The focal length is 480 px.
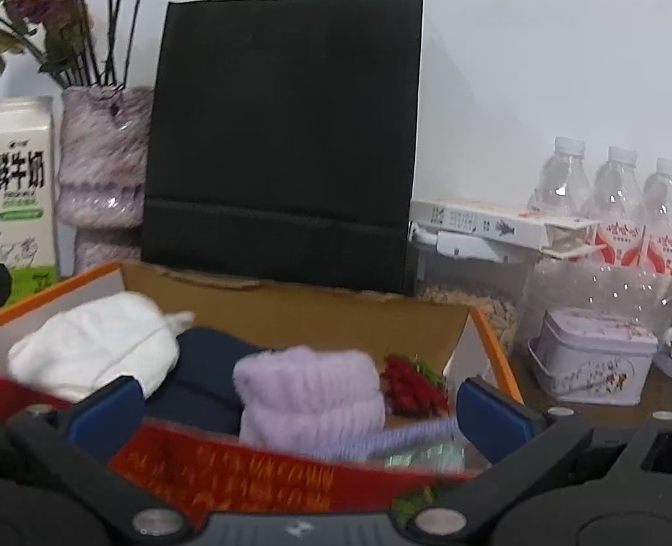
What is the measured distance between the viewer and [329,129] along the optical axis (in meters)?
0.394

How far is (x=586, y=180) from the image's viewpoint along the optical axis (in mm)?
452

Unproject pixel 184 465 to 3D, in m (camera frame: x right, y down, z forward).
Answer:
(-0.066, 0.086, 0.194)

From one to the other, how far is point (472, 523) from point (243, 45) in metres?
0.428

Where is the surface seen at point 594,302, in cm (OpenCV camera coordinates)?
(26.7, 3.1, 44.5)

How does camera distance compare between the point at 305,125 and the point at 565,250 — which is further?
the point at 305,125

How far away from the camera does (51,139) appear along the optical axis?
0.428m

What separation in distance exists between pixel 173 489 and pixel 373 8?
0.376 meters

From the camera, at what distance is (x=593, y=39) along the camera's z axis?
1.389 ft

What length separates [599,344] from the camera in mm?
368

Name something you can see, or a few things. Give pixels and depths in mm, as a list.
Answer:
- white cloth (92, 350): 246 mm
- lavender roll (313, 392): 249 mm
- black paper bag (285, 130): 404 mm
- tin (591, 359): 370 mm

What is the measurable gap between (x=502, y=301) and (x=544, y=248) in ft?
0.246

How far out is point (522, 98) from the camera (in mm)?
459

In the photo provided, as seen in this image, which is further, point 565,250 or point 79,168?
point 79,168

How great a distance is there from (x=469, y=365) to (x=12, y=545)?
33.7 cm

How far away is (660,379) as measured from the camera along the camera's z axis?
424 mm

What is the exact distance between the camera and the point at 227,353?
297 millimetres

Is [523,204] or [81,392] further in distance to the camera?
[523,204]
